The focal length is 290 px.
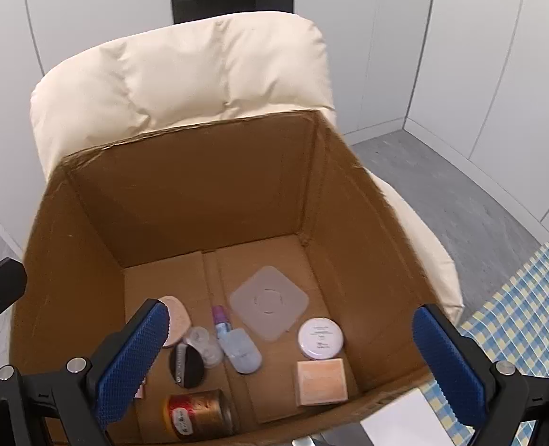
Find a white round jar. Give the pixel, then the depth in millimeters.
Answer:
(320, 337), 342 millimeters

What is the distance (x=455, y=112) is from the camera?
1.119 m

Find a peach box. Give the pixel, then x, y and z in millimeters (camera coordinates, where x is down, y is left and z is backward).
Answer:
(321, 381), at (171, -49, -279)

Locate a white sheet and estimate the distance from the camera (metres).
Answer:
(406, 432), 0.234 metres

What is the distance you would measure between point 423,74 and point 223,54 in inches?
47.55

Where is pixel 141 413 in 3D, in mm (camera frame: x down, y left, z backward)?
(236, 169, -279)

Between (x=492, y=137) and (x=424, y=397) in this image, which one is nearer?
(x=424, y=397)

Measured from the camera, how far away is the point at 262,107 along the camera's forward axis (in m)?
0.470

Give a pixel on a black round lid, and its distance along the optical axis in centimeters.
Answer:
(187, 364), 30.2 centimeters

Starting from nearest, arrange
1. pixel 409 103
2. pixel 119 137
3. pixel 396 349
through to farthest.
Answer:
pixel 396 349 → pixel 119 137 → pixel 409 103

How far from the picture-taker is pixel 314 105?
45.2 cm

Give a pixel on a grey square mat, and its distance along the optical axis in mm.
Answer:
[268, 301], 359 mm

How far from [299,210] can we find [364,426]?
29.8cm

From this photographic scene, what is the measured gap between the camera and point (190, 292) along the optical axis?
0.390m

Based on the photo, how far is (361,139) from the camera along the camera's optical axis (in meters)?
1.360

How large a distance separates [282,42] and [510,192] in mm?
1223

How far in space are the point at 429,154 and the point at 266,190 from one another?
126.8 centimetres

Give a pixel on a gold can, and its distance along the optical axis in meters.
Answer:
(199,413), 0.242 meters

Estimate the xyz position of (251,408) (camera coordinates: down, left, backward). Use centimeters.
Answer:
(22.1, 3.0, -29.7)

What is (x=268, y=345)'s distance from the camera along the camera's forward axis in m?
0.346

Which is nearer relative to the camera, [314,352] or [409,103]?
[314,352]

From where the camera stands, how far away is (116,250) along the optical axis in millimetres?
375

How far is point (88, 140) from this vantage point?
0.367 metres
